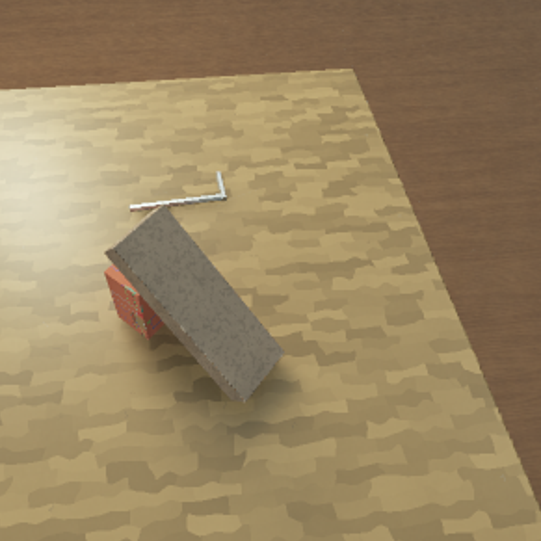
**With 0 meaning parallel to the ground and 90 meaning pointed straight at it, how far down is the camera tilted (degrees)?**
55

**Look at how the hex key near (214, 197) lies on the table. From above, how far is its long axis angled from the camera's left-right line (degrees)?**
13

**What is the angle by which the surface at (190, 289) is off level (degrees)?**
38

